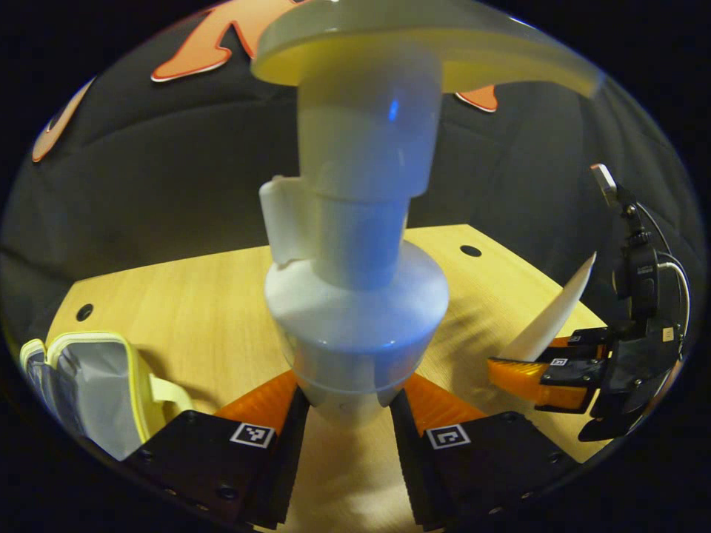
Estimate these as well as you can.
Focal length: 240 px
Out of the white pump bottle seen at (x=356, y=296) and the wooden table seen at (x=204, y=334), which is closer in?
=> The white pump bottle is nearer the lens.
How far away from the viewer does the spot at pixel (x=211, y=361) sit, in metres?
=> Roughly 0.216 m from the viewpoint.
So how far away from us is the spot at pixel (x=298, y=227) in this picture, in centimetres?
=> 6.7 cm or so.
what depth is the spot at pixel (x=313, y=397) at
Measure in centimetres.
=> Roughly 9.4 cm from the viewpoint.
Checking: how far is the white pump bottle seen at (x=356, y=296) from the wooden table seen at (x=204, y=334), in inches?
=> About 11.0 in apart.
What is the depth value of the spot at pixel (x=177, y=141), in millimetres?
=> It's about 231 mm away.
